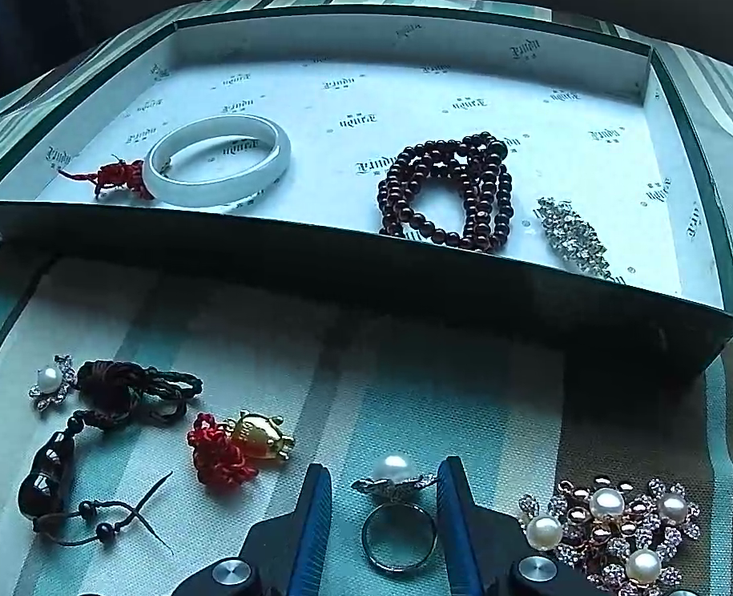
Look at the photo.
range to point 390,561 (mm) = 110
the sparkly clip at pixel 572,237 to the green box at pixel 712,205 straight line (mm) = 55
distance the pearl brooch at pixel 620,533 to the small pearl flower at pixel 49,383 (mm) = 186
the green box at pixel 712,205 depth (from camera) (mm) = 140
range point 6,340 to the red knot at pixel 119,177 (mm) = 94
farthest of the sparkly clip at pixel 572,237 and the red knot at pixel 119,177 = red knot
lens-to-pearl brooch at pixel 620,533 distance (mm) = 100
